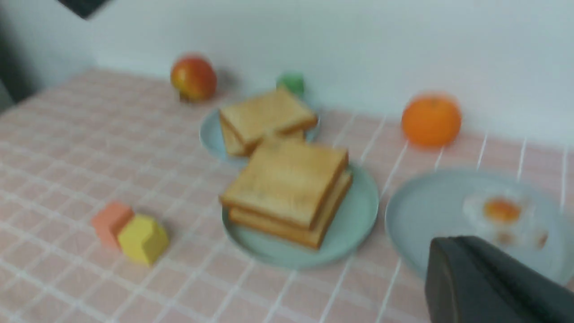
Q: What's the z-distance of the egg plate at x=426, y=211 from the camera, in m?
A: 0.482 m
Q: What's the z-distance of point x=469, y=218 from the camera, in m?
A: 0.464 m
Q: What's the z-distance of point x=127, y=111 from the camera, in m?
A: 0.768 m
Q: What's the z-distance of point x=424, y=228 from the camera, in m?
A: 0.463 m
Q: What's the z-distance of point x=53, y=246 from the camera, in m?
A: 0.503 m
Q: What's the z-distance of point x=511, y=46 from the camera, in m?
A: 0.522 m
